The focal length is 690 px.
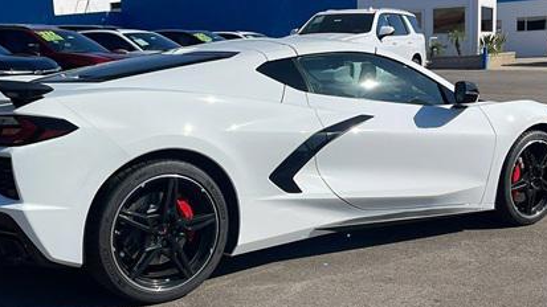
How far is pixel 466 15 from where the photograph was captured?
31.2 m

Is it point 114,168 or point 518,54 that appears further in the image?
point 518,54

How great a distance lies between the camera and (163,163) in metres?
3.45

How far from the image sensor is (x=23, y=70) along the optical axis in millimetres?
8797

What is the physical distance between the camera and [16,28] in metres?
12.3

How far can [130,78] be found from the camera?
3769 millimetres

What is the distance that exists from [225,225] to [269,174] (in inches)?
15.1

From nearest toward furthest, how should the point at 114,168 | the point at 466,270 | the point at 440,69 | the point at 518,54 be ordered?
the point at 114,168, the point at 466,270, the point at 440,69, the point at 518,54

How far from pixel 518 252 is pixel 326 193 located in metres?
1.36

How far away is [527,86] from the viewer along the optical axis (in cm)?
1760

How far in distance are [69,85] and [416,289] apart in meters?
2.19

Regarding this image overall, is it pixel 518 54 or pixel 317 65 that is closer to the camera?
pixel 317 65

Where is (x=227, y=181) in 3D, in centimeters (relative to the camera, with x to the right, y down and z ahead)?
(-25, 15, 371)

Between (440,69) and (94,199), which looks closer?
(94,199)

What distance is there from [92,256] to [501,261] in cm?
245

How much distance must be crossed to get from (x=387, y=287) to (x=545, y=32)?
39.4 m

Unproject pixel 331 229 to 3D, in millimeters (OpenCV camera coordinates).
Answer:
(346, 454, 4123)

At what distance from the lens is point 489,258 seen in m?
4.29

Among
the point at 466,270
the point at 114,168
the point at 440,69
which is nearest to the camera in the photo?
the point at 114,168

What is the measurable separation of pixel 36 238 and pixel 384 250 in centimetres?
225

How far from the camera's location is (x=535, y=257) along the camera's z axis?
4320mm

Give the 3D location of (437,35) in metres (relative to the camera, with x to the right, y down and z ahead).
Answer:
(7.44, -5.37, 31.86)

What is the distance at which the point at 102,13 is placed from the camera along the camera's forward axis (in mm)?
39455
